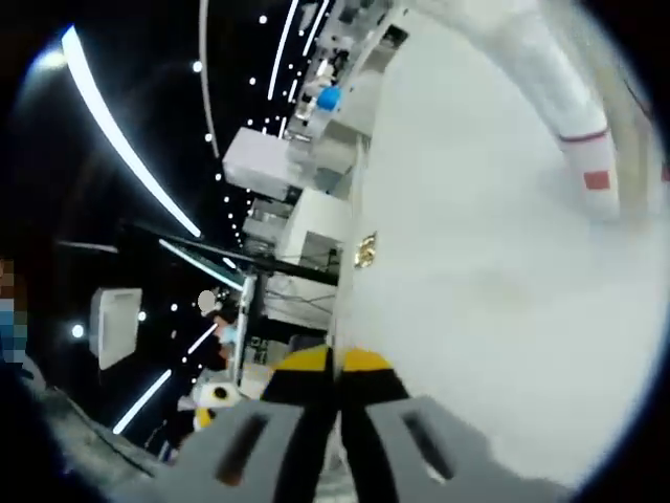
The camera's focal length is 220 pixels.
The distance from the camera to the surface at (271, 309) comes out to 1744mm.
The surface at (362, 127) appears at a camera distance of 2475mm.
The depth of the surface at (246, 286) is 453mm.
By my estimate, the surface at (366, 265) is 366mm from the camera.
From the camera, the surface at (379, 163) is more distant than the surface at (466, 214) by 275mm.
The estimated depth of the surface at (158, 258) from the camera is 2694mm.
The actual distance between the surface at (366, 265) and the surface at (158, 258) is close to 3708mm.
